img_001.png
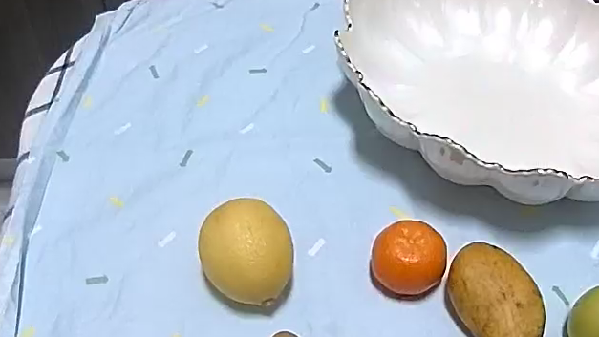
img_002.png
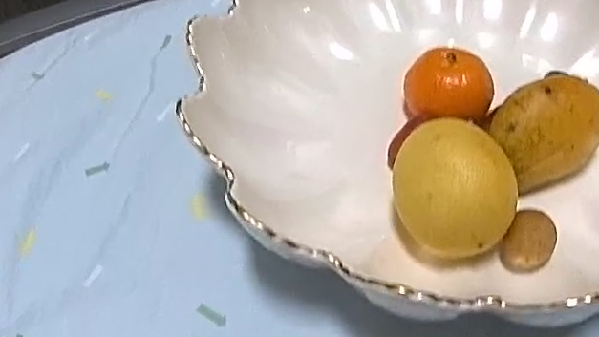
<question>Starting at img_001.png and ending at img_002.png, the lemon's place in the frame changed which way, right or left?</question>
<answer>right</answer>
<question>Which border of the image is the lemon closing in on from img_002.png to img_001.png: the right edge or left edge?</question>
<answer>left edge</answer>
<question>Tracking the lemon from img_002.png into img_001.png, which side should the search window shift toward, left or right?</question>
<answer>left</answer>
